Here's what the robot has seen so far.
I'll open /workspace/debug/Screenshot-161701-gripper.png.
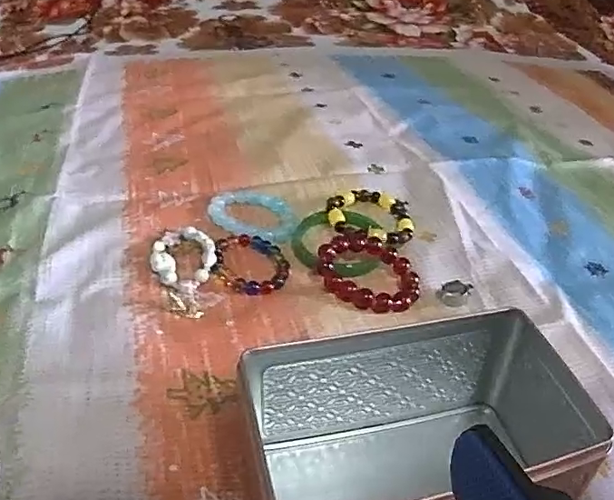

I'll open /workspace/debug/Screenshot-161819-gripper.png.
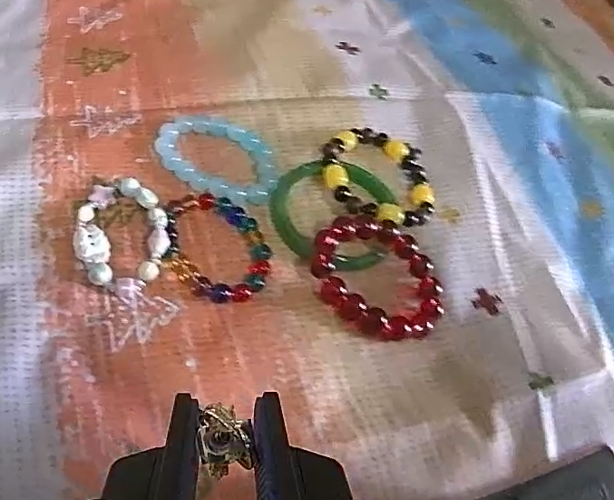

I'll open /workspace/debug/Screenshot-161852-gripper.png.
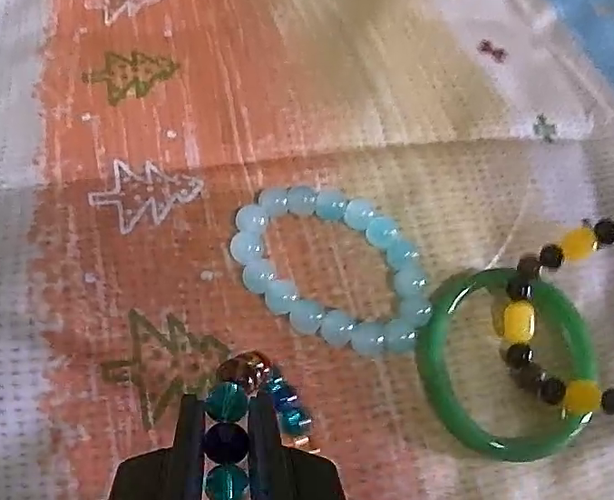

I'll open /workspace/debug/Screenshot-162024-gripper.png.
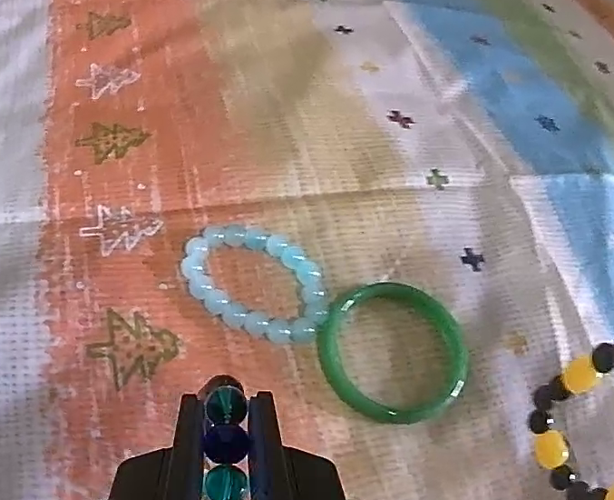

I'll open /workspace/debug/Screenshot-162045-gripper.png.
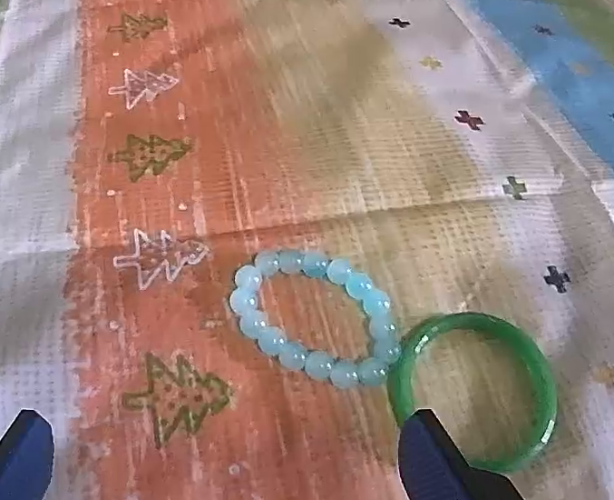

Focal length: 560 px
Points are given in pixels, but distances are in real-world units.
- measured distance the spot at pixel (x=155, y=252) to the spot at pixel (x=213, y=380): 68 millimetres
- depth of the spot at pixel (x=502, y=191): 293 millimetres
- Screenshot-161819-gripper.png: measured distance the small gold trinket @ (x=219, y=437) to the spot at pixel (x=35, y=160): 225 millimetres
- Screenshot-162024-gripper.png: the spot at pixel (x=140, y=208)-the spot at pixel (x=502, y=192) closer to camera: the spot at pixel (x=140, y=208)
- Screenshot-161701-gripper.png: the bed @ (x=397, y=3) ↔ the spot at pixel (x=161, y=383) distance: 974 millimetres
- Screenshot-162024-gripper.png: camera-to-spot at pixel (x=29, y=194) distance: 271 millimetres
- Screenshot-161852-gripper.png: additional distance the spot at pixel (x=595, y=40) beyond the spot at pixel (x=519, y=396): 134 millimetres
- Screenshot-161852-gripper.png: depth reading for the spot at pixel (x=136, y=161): 207 millimetres
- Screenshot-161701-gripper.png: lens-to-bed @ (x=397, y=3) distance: 1038 millimetres
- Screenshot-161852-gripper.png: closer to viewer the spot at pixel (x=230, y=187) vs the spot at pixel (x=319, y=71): the spot at pixel (x=230, y=187)
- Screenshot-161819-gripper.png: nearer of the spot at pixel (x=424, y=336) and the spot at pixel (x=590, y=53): the spot at pixel (x=424, y=336)
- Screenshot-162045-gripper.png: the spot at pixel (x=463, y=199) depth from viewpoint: 284 millimetres
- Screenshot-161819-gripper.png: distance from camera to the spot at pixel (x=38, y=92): 318 millimetres
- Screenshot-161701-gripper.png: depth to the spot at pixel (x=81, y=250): 390 millimetres
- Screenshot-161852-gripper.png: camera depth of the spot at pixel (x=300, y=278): 193 millimetres
